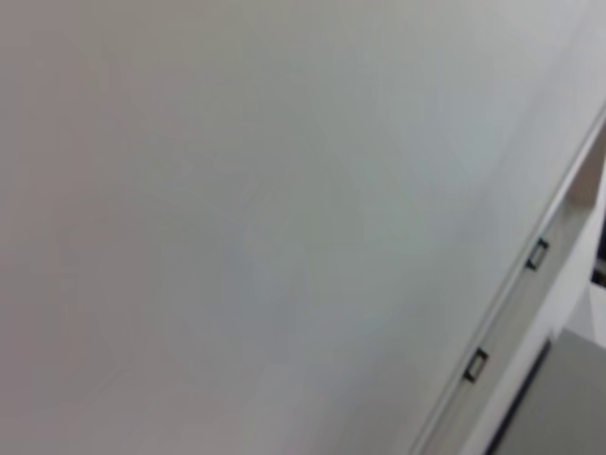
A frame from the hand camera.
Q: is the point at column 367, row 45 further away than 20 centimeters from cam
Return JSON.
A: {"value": true}
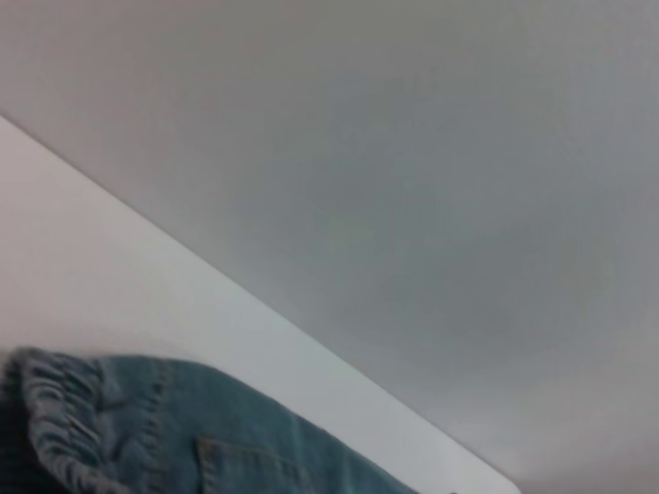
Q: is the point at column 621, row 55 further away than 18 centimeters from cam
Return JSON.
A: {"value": true}
